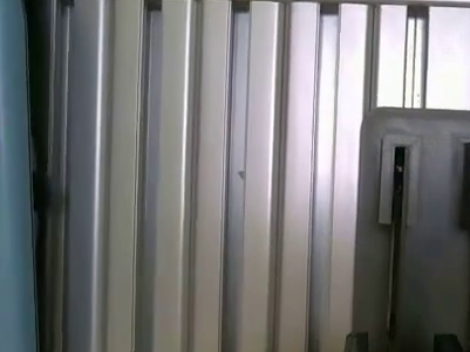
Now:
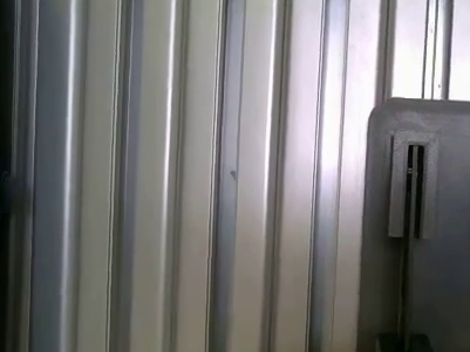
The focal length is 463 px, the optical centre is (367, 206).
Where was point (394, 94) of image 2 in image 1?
[379, 103]
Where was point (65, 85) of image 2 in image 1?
[93, 100]
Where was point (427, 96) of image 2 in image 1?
[407, 105]
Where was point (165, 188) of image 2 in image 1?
[183, 188]
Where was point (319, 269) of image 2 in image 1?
[317, 256]
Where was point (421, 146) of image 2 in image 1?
[405, 148]
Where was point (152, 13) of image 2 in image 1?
[169, 36]
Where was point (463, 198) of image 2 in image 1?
[440, 192]
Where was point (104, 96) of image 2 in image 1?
[128, 109]
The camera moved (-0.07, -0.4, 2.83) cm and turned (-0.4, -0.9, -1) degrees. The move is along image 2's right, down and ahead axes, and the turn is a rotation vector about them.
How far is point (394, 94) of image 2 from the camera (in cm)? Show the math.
In image 1: (379, 103)
Lens distortion: small
Without the rotation = (379, 103) rotated by (0.4, 0.9, 1) degrees = (388, 100)
Parallax in x = 388 − 394 = -6 px, too small to triangulate
Estimated depth ≈ 17.7 cm
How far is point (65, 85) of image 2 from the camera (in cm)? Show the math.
In image 1: (93, 100)
Lens distortion: small
Without the rotation = (93, 100) rotated by (0.4, 0.9, 1) degrees = (104, 93)
Parallax in x = 104 − 65 = 39 px
Pixels from centre = 104 − 367 = -263 px
Depth = (focal length × move right − pixels from centre × move ahead) / parallax = (463 × (-0.07) − (-263) × 2.83) / 39 = (-32.41 − (-744.29)) / 39 = 711.88 / 39 = 18.3 cm
